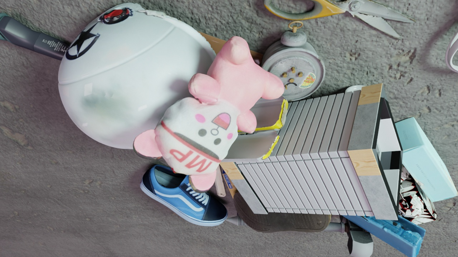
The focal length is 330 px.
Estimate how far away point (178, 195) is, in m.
0.76
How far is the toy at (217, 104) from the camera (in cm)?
47.0
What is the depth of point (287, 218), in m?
0.64
